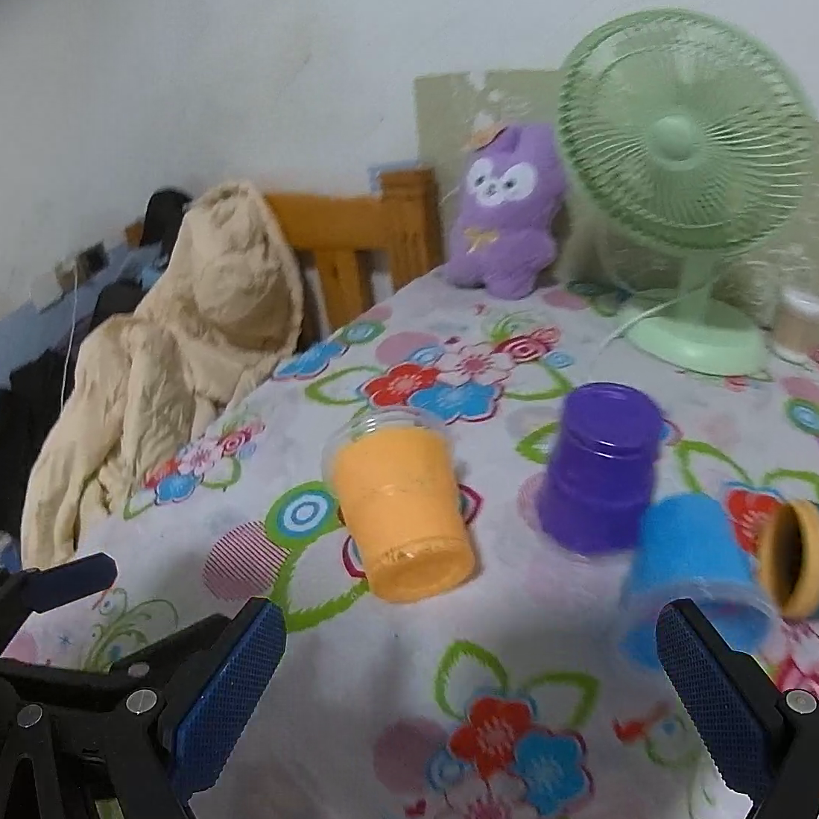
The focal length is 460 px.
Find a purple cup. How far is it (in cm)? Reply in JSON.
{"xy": [604, 466], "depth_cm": 20.6}
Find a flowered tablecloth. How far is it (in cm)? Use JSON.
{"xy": [398, 709], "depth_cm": 19.1}
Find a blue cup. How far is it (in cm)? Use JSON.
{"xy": [689, 571], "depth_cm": 16.1}
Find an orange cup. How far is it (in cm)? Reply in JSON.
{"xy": [402, 511], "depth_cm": 21.0}
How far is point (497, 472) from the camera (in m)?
0.302
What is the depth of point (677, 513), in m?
0.203
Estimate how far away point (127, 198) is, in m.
0.809
